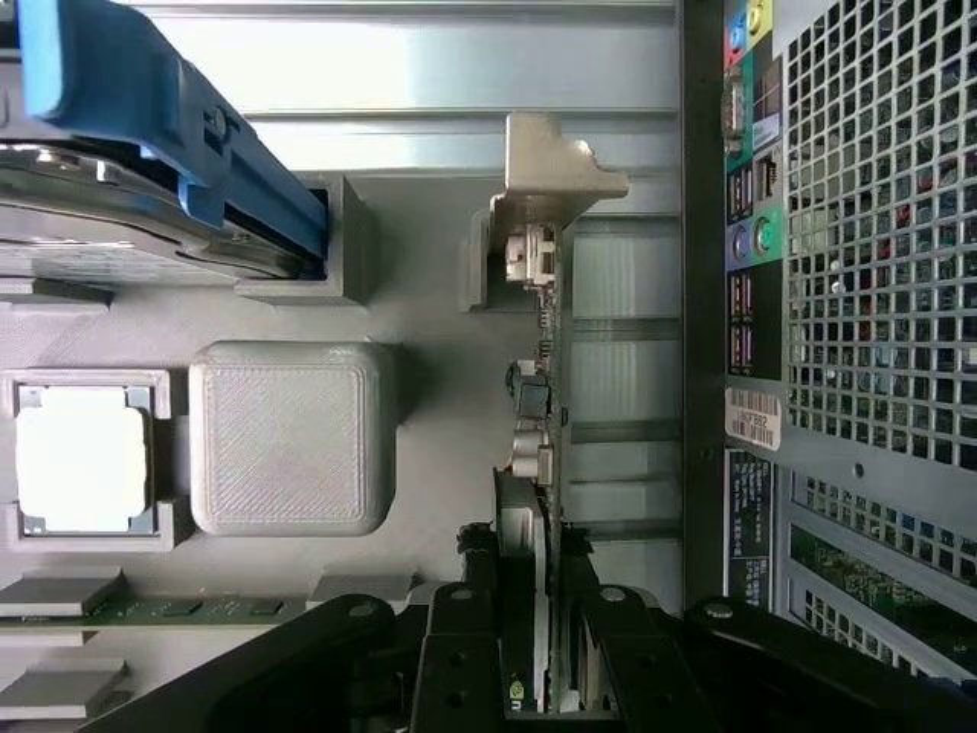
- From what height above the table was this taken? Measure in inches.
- 9.0 inches.
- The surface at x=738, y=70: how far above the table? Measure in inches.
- 1.2 inches.
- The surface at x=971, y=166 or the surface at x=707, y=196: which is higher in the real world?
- The surface at x=971, y=166.
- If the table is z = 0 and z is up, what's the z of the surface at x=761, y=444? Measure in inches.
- 1.6 inches.
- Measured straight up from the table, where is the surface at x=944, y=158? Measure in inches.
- 4.4 inches.
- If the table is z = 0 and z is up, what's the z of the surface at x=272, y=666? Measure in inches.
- 5.7 inches.
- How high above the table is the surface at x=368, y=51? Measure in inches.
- 0.0 inches.
